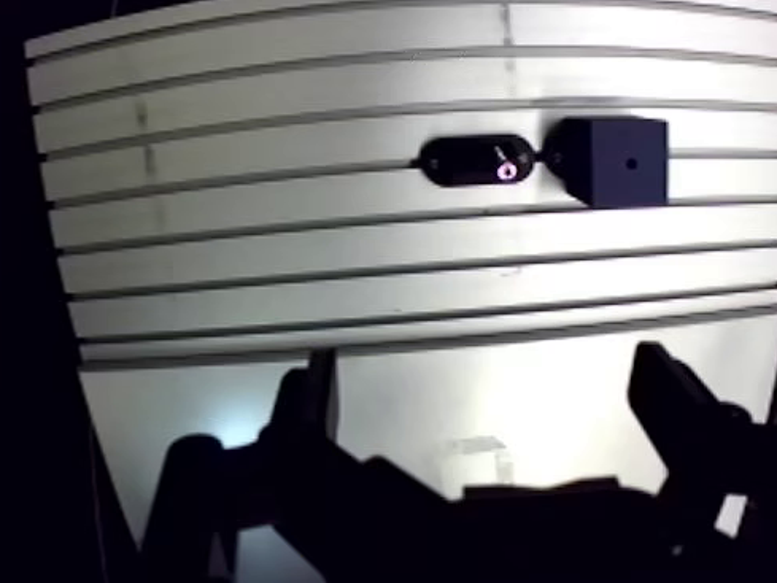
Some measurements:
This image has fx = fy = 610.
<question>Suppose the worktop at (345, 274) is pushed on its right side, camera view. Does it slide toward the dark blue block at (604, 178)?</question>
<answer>No.</answer>
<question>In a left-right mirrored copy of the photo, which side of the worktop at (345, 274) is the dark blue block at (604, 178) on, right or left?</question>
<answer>Left.</answer>
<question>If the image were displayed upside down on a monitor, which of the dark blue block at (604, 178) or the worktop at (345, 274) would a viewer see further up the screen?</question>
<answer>The worktop.</answer>
